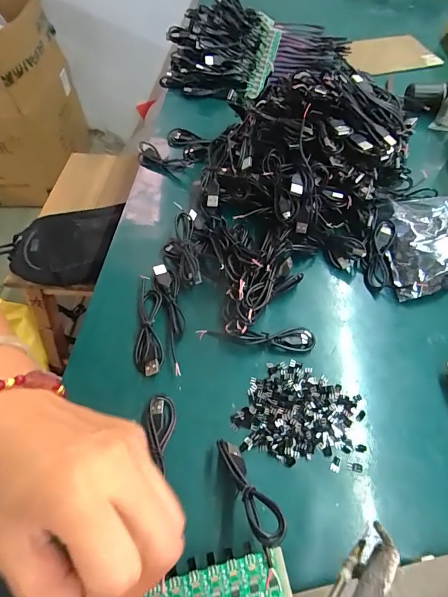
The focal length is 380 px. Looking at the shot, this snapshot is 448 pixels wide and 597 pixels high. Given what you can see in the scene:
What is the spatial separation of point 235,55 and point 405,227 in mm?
419

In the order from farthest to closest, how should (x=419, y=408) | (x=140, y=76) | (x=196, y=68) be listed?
(x=140, y=76) → (x=196, y=68) → (x=419, y=408)

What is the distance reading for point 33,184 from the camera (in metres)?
1.357

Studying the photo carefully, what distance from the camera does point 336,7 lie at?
934 mm

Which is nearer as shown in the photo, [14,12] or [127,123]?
[14,12]

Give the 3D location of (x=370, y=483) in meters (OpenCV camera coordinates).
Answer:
(0.118, 0.147, 0.311)

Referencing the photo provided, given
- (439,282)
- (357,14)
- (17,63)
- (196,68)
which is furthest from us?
(17,63)

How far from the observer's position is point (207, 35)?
1.974 ft

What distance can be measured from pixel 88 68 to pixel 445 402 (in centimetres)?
159.6

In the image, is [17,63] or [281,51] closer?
[281,51]

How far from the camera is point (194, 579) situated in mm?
250

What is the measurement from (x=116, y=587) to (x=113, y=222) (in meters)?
0.571

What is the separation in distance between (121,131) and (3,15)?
0.517 metres

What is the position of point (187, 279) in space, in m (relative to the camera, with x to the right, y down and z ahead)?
(-0.037, -0.021, 0.397)

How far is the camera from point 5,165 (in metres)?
1.307

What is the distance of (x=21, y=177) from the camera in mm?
1336

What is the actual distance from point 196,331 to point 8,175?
50.08 inches

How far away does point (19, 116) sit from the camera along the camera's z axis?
1.188m

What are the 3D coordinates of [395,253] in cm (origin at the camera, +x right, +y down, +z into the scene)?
(18.9, -5.1, 41.2)

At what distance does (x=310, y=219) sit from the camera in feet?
1.395

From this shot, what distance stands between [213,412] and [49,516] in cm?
18.5

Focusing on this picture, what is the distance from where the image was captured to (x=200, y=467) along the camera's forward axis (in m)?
0.320

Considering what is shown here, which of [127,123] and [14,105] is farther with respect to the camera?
[127,123]
